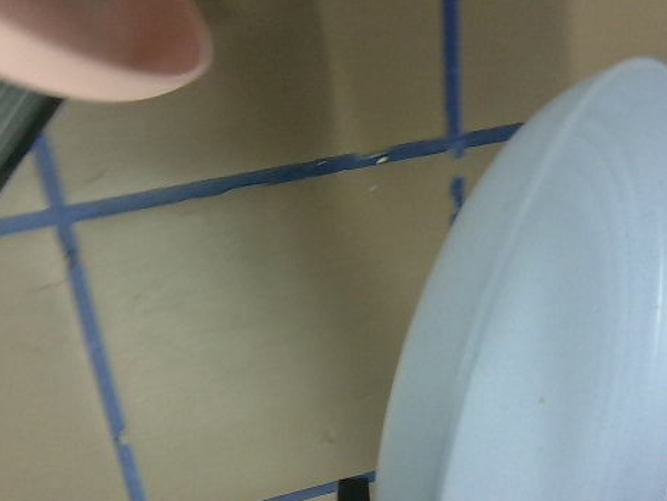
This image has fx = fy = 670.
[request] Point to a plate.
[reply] column 556, row 369
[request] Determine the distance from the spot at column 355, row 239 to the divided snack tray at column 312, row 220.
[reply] divided snack tray not found
